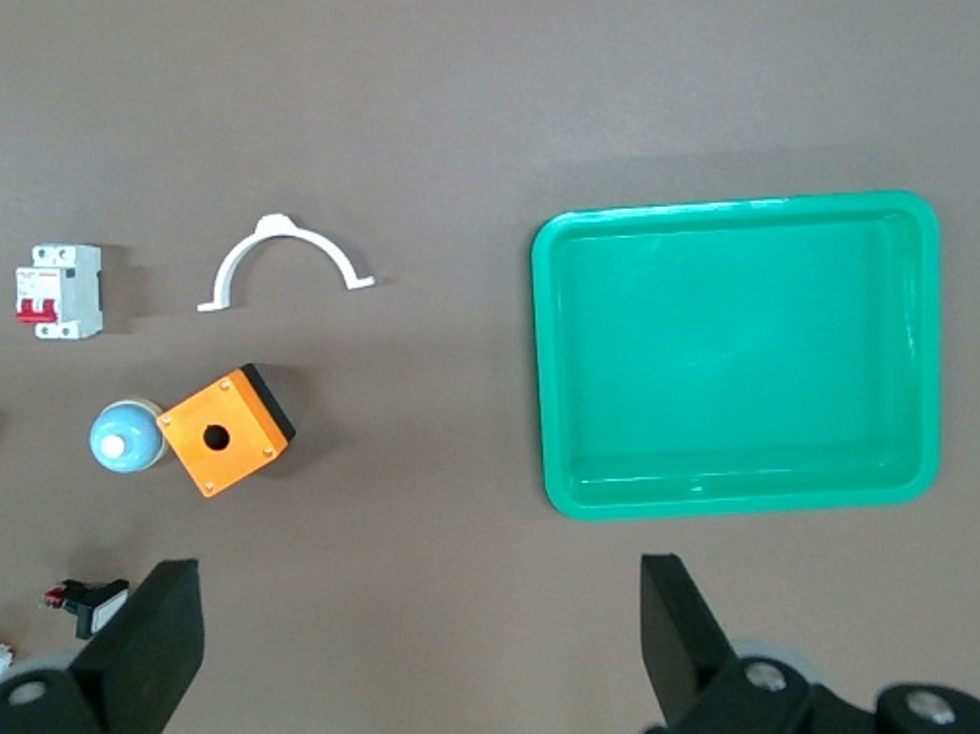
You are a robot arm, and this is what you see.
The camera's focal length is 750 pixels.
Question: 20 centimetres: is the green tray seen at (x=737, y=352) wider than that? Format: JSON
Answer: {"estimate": true}

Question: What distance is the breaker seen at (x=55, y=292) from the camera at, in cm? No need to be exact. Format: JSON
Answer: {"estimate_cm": 59}

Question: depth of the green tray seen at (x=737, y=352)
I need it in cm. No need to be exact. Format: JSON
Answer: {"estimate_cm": 64}

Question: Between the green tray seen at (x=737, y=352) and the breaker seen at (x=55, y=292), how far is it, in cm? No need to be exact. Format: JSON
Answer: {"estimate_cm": 57}

